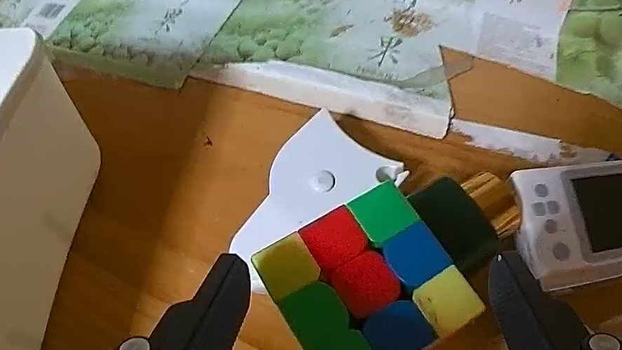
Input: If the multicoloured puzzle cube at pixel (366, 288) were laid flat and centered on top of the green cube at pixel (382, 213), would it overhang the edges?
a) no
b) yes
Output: b
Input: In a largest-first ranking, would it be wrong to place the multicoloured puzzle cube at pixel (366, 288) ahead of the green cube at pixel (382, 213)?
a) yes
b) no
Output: b
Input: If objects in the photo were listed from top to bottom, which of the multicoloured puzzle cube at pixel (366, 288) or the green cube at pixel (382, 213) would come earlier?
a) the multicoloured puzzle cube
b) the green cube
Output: b
